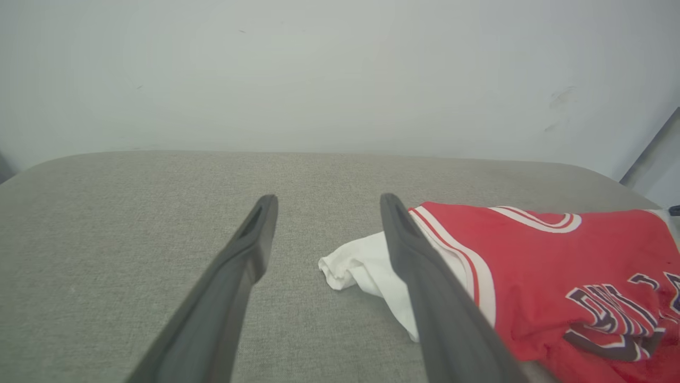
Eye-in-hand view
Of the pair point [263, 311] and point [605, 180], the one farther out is point [605, 180].
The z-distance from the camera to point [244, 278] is 7.2 cm.
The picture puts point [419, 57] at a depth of 57.4 cm.
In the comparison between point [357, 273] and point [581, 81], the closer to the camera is point [357, 273].
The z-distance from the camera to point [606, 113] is 75.3 cm.
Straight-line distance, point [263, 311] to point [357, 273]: 7.8 cm.
